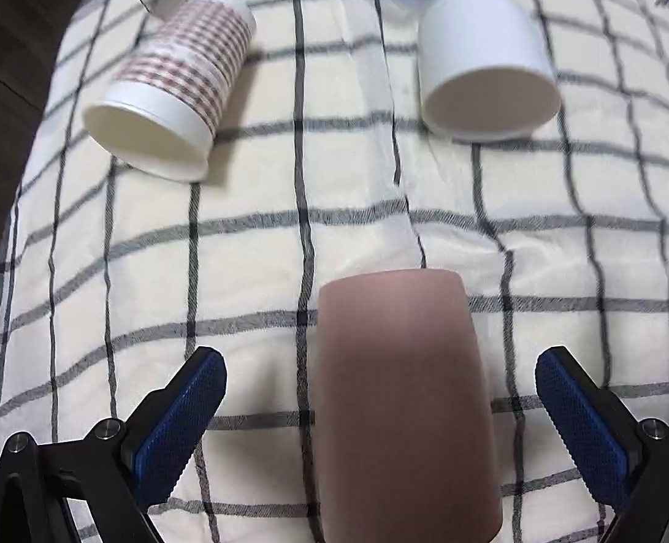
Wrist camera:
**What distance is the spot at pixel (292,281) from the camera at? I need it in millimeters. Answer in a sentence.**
Measured from the camera, the spot at pixel (292,281) is 185 mm away.

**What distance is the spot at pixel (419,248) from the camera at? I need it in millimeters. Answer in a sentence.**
Measured from the camera, the spot at pixel (419,248) is 177 mm away.

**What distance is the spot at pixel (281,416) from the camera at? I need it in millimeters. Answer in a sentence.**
Measured from the camera, the spot at pixel (281,416) is 178 mm away.

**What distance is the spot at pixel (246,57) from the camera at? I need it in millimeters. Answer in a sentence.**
Measured from the camera, the spot at pixel (246,57) is 203 mm away.

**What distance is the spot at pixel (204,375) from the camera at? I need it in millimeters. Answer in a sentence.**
Measured from the camera, the spot at pixel (204,375) is 101 mm away.

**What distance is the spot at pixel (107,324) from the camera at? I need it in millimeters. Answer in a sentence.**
Measured from the camera, the spot at pixel (107,324) is 192 mm away.

